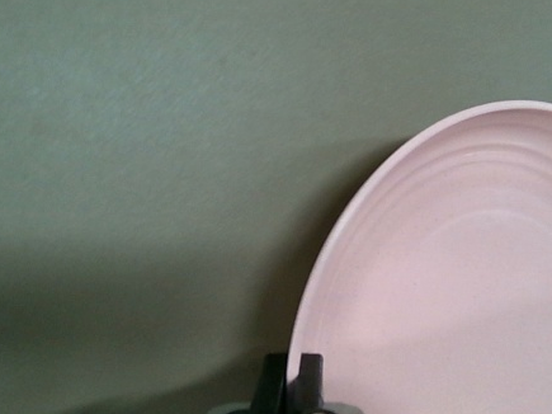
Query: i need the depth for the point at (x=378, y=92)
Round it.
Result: 7 in
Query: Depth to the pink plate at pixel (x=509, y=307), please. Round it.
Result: 8 in
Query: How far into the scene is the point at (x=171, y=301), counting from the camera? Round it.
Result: 7 in
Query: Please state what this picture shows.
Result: The picture shows part of a pale pink plate on a plain grey-green surface, with dark gripper fingers at its rim.
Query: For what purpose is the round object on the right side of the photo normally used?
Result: Serving or holding food.
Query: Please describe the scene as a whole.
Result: A pale pink plate with a raised rim and faint concentric rings extends beyond the right side of the frame. Two dark gripper fingers are at its edge near the bottom of the image. The surrounding surface is a plain, muted grey-green with soft shadows, and it is otherwise empty.
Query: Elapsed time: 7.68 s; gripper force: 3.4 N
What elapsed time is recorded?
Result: 7.68 s
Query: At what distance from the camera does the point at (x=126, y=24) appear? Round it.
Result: 6 in
